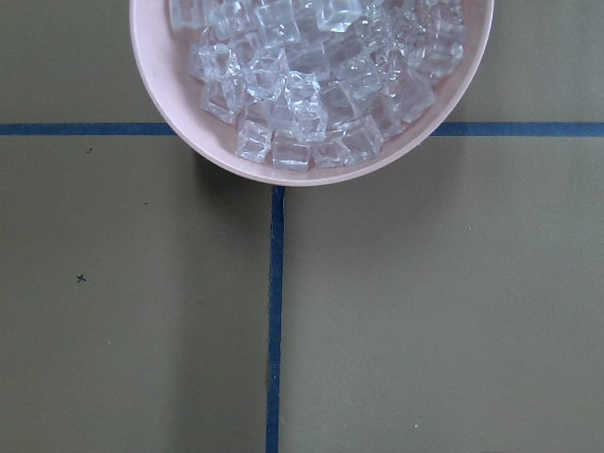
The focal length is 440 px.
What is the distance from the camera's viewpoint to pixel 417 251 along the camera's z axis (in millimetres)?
335

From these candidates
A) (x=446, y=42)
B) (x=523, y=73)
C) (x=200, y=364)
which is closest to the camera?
(x=446, y=42)

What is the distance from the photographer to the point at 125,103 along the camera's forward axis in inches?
14.14

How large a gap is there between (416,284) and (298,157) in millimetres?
137

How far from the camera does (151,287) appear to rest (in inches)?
14.23

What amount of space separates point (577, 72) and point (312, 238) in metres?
0.230

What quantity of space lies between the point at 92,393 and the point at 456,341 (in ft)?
0.998

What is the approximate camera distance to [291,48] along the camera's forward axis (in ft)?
0.906

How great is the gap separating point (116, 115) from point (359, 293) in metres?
0.246

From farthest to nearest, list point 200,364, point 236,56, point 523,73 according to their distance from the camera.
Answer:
point 200,364
point 523,73
point 236,56

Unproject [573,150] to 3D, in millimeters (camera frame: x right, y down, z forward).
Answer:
(198, -55, 320)

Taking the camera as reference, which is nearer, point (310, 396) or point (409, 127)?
point (409, 127)

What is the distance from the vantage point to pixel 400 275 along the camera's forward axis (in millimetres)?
337

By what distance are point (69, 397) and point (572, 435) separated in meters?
0.407

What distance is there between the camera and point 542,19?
12.56 inches

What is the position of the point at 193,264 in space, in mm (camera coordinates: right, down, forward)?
(-89, 32, 357)

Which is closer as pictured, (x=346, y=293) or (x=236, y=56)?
(x=236, y=56)

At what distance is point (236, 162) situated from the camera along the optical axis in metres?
0.269

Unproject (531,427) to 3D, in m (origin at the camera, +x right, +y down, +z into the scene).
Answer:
(0.174, 0.154, 0.330)

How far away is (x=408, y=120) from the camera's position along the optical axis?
0.277 metres

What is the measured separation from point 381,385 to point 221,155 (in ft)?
0.707

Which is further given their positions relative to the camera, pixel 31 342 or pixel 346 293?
pixel 31 342

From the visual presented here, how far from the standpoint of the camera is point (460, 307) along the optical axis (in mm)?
333
